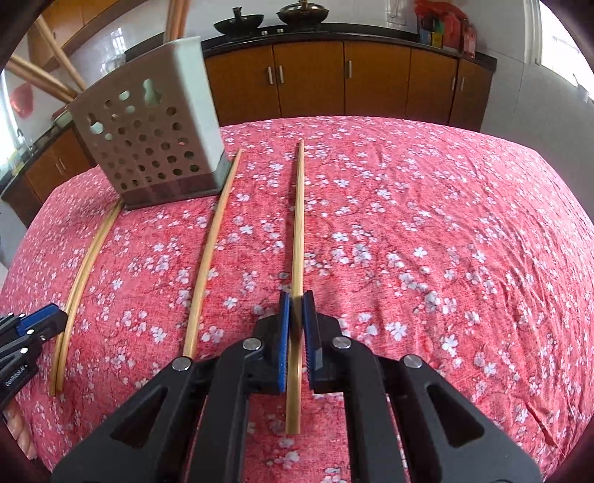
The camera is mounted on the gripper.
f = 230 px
> Find the depth of the surface at (206,146). Answer in a sentence.
From the look of it, the surface at (206,146) is 16.9 centimetres from the camera.
> Give the depth of the surface at (191,196) relative to the camera. Answer in a sentence.
The z-distance from the camera to the surface at (191,196) is 20.1 centimetres.
> How far from the camera would you say the surface at (225,272) is? Answer in a sentence.
The depth of the surface at (225,272) is 14.9 centimetres.
> How far apart, point to point, are the surface at (446,310) and the surface at (359,227)? Answer in a sentence.
The distance from the surface at (446,310) to the surface at (359,227) is 8.6 centimetres.
> Of the two, the surface at (446,310) and the surface at (459,262), which one is farther back? Answer in a sentence.
Given the surface at (446,310) and the surface at (459,262), the farther one from the lens is the surface at (459,262).
